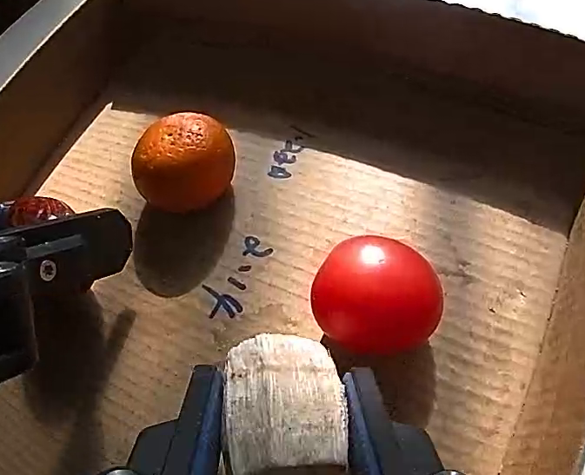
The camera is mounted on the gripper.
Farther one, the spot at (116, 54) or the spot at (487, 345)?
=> The spot at (116, 54).
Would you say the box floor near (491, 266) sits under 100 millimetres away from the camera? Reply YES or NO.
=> NO.
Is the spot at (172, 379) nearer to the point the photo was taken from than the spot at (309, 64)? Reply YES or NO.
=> YES.
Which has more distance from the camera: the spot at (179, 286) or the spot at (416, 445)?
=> The spot at (179, 286).
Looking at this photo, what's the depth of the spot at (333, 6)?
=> 171 millimetres.
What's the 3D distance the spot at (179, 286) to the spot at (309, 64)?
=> 96 millimetres.
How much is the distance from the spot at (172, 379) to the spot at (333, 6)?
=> 132 millimetres.
